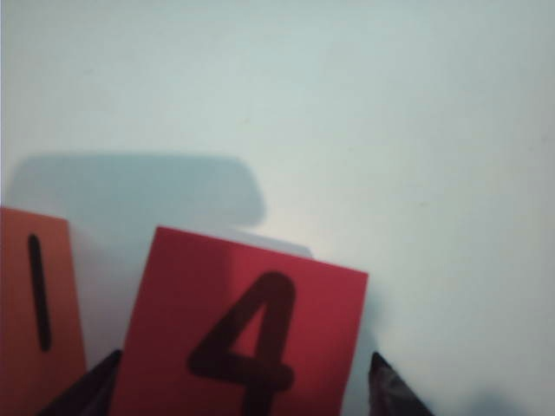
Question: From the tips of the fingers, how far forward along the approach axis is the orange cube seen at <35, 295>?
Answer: Estimated 0.015 metres.

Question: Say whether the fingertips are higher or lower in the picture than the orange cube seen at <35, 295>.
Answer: In the picture, the fingertips appear lower than the orange cube seen at <35, 295>.

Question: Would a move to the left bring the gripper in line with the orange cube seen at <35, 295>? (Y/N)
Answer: Y

